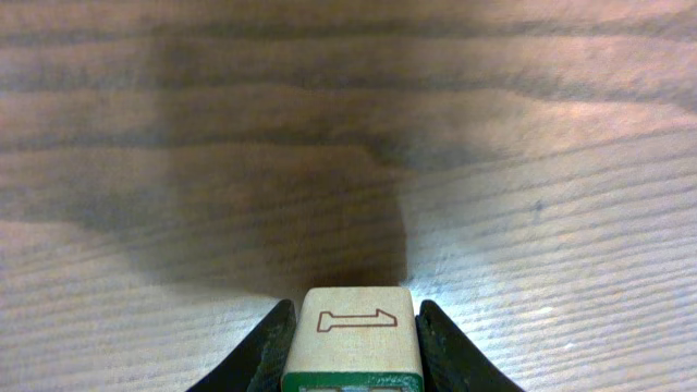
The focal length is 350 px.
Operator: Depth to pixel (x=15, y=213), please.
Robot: 3.6 inches or so.
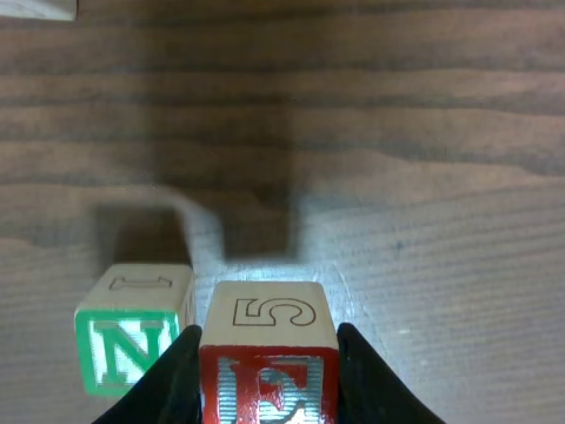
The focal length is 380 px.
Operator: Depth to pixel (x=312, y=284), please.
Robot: 4.2 inches or so.
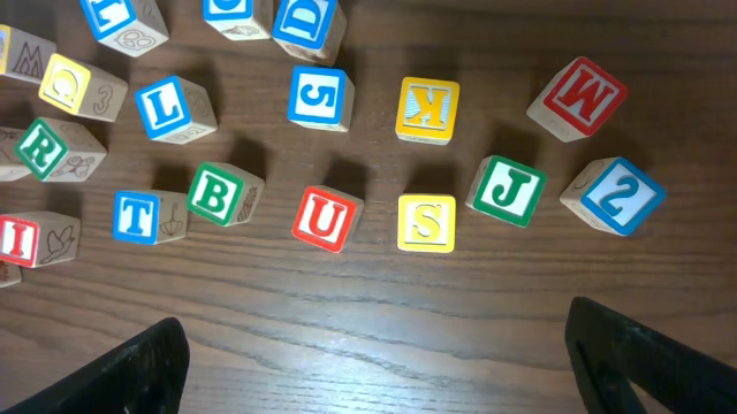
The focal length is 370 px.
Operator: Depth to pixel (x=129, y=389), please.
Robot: 2.9 inches or so.
